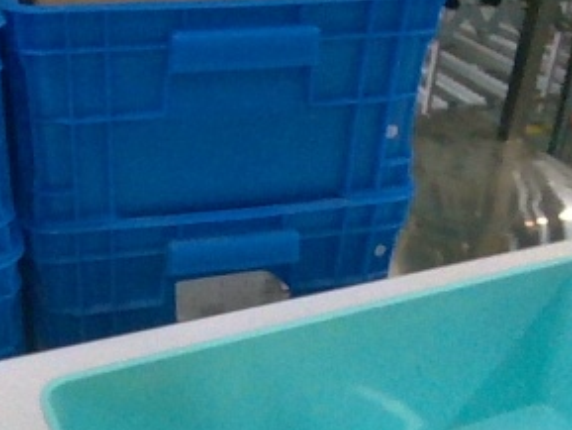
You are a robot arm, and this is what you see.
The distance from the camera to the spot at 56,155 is 55.2 cm.
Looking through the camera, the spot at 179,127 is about 57.5 cm away.
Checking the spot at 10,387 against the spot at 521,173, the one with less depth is the spot at 10,387.
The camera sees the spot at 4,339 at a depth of 55.4 cm.
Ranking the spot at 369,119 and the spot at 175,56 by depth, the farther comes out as the spot at 369,119.
